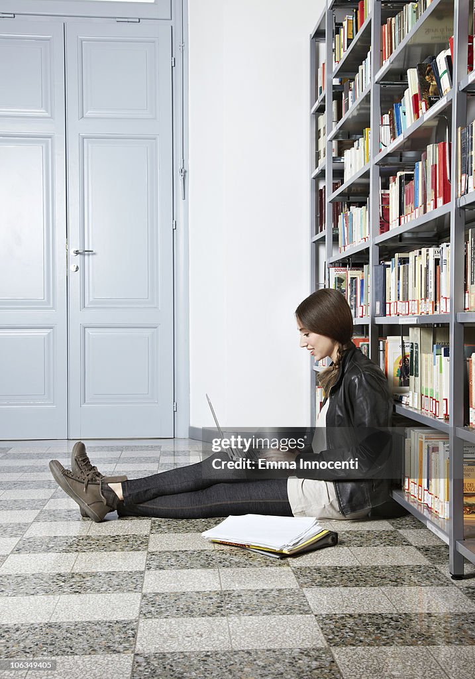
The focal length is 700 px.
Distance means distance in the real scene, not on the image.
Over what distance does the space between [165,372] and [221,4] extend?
2.45 m

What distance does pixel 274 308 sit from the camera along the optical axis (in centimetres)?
449

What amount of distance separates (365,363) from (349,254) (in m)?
1.10

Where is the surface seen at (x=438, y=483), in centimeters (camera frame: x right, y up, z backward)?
(69, -49, -240)

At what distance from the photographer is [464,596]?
6.42 feet

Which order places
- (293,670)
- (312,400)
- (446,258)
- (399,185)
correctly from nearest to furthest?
(293,670), (446,258), (399,185), (312,400)

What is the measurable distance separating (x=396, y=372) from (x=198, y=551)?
1.05m

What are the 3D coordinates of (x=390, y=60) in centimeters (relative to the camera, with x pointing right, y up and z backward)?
(61, 111, -280)

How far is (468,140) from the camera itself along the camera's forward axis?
2.05 m

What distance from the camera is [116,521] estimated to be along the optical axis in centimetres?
276

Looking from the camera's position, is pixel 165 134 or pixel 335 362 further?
pixel 165 134

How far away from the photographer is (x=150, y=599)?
1.95 m

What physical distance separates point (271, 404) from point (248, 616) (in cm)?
268

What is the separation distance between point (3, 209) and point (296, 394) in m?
2.38

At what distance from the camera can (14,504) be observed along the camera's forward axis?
10.1 ft

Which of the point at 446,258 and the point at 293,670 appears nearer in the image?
the point at 293,670

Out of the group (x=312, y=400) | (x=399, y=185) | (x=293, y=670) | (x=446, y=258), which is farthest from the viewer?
(x=312, y=400)

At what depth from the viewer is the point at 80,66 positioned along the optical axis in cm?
484

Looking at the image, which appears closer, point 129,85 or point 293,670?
point 293,670

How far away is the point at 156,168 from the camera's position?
4.91 metres

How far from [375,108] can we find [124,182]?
7.59 feet

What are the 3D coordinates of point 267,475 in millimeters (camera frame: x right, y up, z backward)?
(116, -517, -2686)

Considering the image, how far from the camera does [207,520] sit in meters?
2.79
